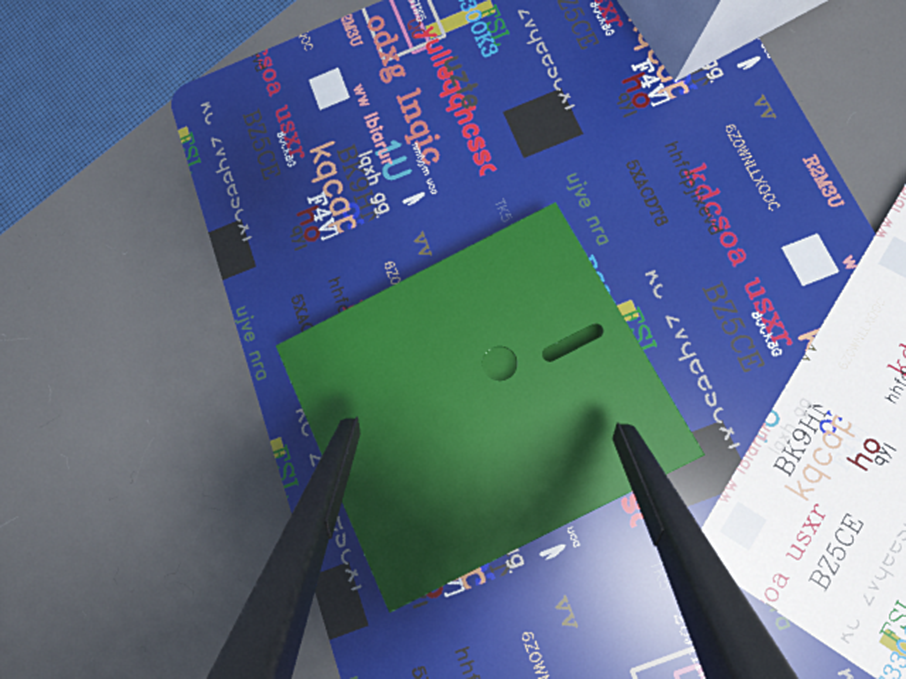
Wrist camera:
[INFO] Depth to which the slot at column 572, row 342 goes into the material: 0.7 cm
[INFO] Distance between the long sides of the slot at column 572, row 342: 0.6 cm
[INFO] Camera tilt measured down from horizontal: 80 deg
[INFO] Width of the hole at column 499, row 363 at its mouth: 1.4 cm
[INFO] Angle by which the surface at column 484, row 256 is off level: 0 deg
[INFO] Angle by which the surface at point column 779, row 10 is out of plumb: 0 deg
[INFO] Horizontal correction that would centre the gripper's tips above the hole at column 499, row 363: 2.4 cm
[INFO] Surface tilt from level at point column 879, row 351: 0 deg
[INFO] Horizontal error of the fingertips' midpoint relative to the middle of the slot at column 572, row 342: 4.5 cm
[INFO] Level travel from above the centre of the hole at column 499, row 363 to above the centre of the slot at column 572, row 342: 2.9 cm
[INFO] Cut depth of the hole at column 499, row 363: 0.3 cm
